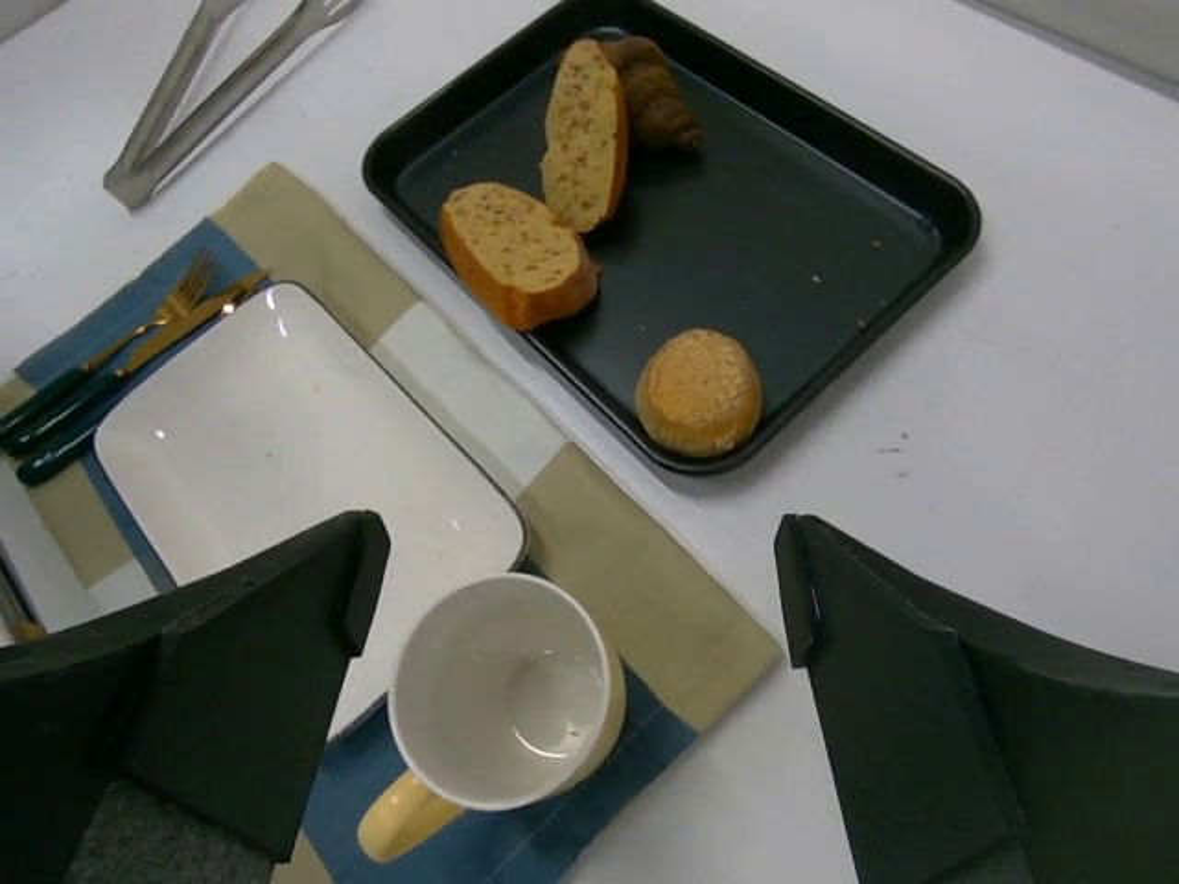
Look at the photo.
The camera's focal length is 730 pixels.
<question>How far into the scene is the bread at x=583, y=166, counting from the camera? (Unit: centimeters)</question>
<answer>In this image, the depth of the bread at x=583, y=166 is roughly 43.4 centimeters.</answer>
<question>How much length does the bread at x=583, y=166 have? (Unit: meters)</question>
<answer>In real life, the bread at x=583, y=166 is about 0.107 meters long.</answer>
